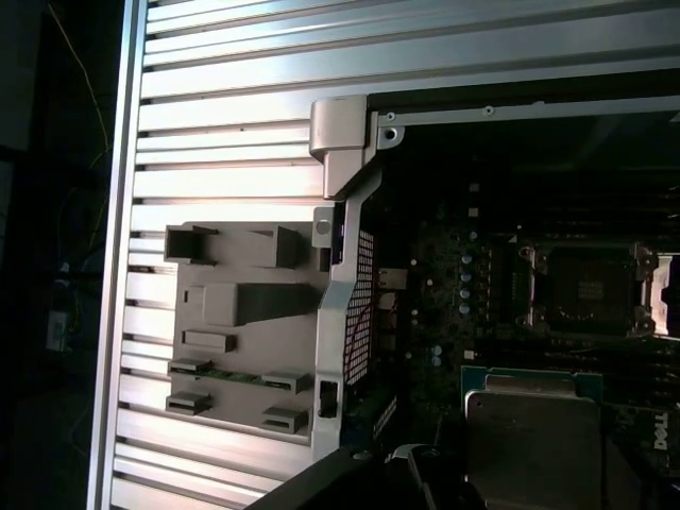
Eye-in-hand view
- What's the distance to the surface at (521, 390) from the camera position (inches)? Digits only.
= 5.3
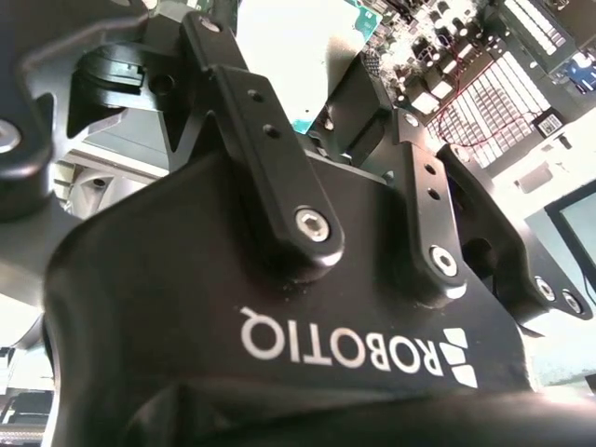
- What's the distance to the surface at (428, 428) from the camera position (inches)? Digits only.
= 2.1
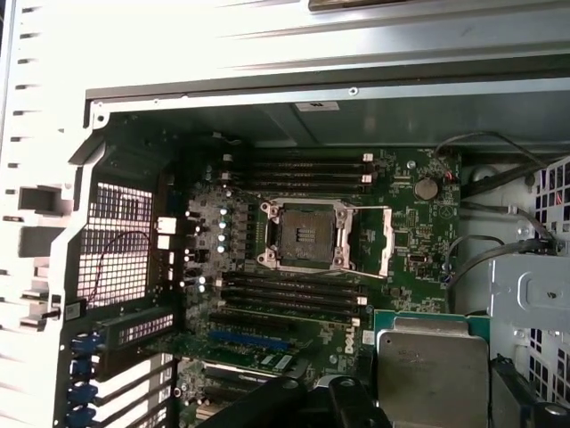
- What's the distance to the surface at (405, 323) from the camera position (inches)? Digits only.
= 5.8
